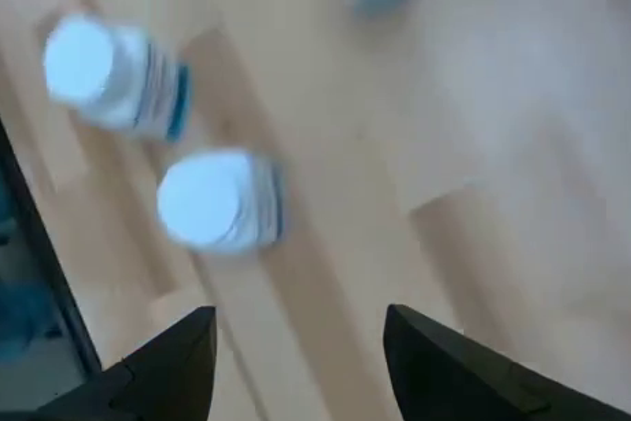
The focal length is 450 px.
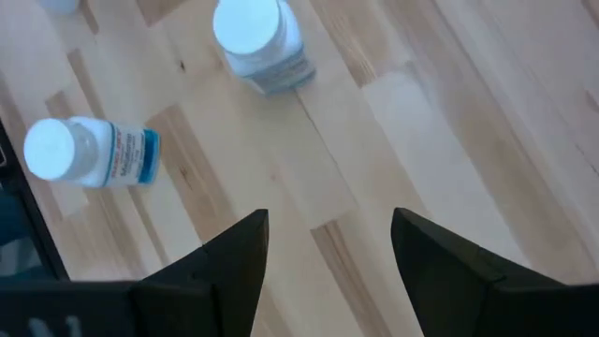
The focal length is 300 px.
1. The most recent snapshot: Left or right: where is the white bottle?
left
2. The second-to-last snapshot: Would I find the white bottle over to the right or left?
left
